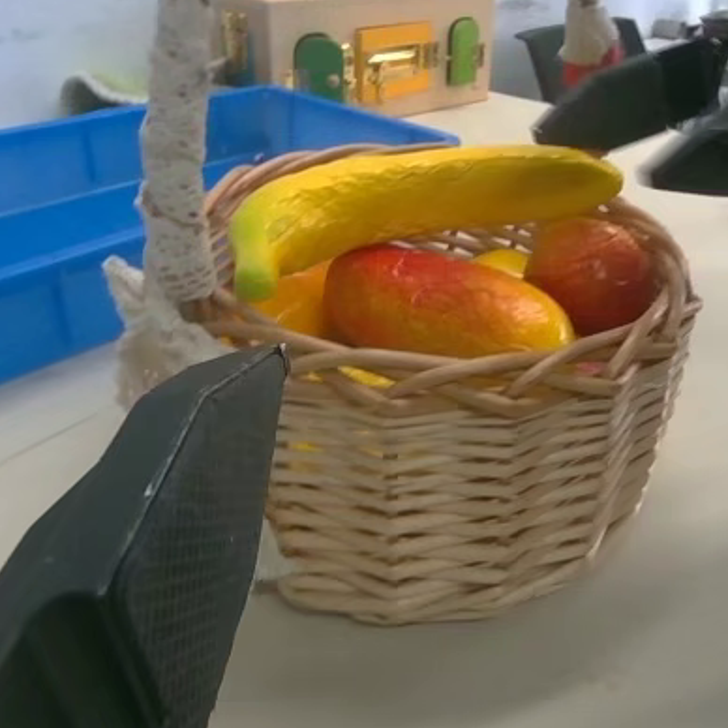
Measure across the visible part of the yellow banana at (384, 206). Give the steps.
Actual span ≈ 12.4 cm
Opposite edges: (233, 247), (583, 153)
Apparent span = √((583 - 233)² + (247 - 153)²) = 362 px
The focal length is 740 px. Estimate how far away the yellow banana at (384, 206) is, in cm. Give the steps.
Depth = focal length × actual span / apparent span = 740 × 12.4 / 362 = 25.3 cm
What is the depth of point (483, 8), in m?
0.825
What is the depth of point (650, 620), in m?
0.249
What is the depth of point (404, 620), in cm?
23.8
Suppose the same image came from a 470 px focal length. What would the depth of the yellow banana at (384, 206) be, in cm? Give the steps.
Depth = focal length × actual span / apparent span = 470 × 12.4 / 362 = 16.1 cm
